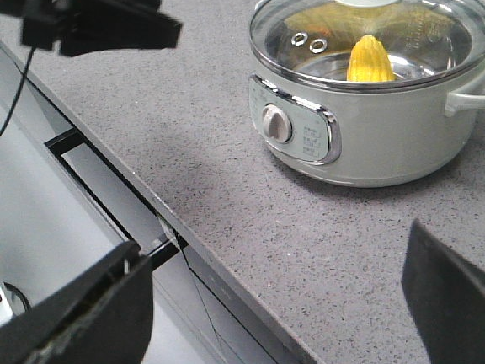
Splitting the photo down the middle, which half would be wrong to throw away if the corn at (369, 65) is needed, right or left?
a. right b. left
a
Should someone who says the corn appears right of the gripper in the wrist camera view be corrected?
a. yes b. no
b
